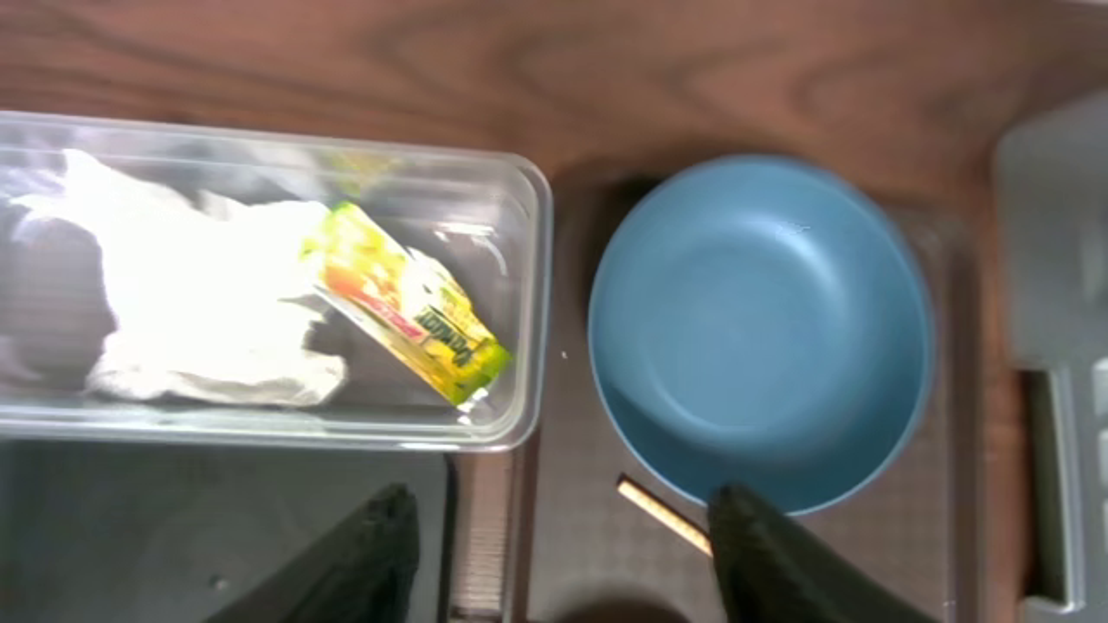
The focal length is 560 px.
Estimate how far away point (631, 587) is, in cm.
33.8
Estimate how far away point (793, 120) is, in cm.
38.8
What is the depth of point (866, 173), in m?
0.39
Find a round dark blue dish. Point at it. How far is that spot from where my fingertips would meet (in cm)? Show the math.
Where the fingertips would meet: at (552, 511), depth ≈ 9.5 cm
Round dark blue dish: at (764, 322), depth ≈ 36.3 cm
Forward = object depth − fingertip depth = 36.3 − 9.5 = 26.8 cm
Right of the fingertips ≈ 13.5 cm
Down from the fingertips ≈ -2.7 cm
Distance = √(forward² + right² + down²) = √(26.8² + 13.5² + (-2.7)²) = 30.1 cm
